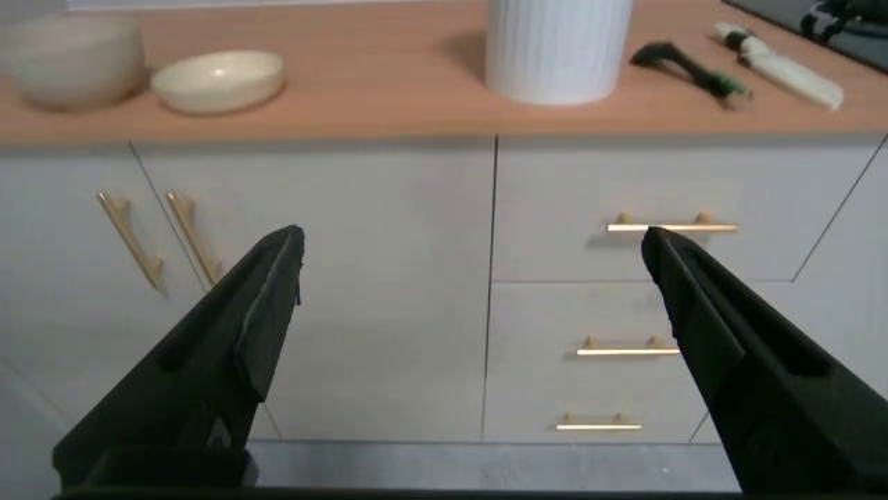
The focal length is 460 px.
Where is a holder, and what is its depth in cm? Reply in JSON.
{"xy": [557, 47], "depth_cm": 40.9}
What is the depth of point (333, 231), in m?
0.534
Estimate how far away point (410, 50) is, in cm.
60.7
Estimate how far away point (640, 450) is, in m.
0.901
